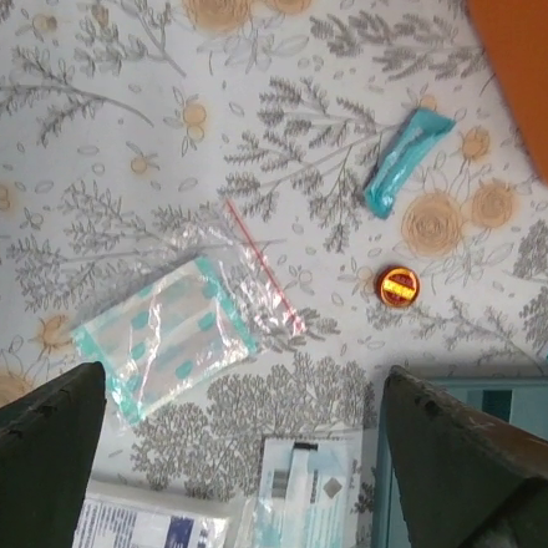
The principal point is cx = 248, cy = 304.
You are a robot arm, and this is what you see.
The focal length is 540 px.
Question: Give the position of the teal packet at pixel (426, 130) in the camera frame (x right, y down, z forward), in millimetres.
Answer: (105, -103, 314)

